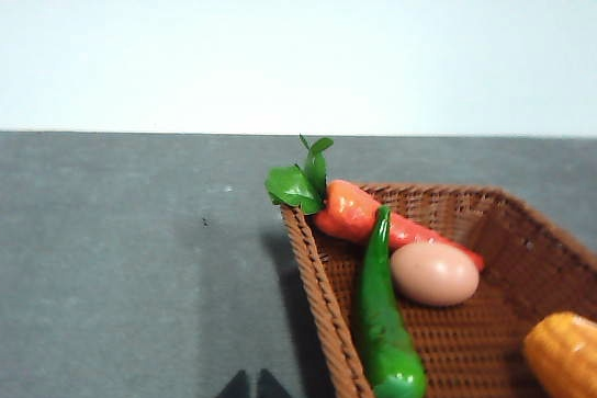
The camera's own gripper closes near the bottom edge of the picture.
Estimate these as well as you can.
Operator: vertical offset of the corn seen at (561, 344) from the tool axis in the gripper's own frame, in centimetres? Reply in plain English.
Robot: For the arm to point straight at the corn seen at (561, 344), its up/down shift in the tool frame is 5.7 cm down.
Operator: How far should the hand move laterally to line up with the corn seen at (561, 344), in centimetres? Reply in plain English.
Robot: In the left-right direction, the corn seen at (561, 344) is displaced from the claw by 15.5 cm right.
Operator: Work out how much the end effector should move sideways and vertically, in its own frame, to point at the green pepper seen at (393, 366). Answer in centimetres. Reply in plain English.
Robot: To line the gripper up with the green pepper seen at (393, 366) in its own frame, it should move 6.9 cm right and 6.6 cm down.
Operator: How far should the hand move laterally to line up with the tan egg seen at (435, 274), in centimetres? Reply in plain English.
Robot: In the left-right direction, the tan egg seen at (435, 274) is displaced from the claw by 12.0 cm right.
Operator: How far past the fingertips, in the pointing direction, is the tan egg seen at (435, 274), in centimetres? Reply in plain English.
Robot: Looking down the gripper's axis, the fingertips are behind the tan egg seen at (435, 274) by 20.6 cm.
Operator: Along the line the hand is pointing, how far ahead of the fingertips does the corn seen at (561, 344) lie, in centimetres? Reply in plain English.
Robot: Depth-wise, along the approach, the corn seen at (561, 344) lies in front of the fingers by 11.9 cm.
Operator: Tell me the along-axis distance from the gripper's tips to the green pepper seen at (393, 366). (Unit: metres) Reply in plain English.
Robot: For the fingertips to be even with the green pepper seen at (393, 366), the arm must advance 0.113 m.
